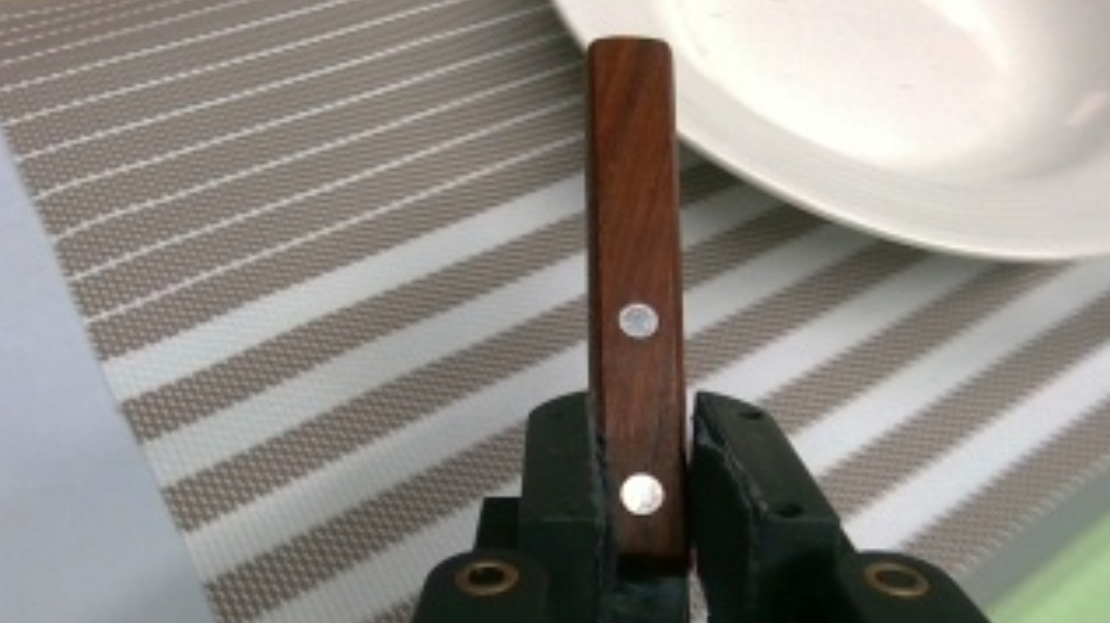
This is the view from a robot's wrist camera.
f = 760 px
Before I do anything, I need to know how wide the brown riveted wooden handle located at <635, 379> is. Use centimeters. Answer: Close to 1.2 cm.
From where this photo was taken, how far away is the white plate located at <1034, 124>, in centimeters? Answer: It's roughly 22.1 cm from the lens.
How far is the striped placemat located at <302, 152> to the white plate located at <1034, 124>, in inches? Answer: I get 8.2 in.
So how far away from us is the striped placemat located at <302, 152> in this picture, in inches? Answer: That's 7.8 in.
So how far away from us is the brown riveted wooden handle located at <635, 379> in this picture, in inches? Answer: I'd say 3.8 in.
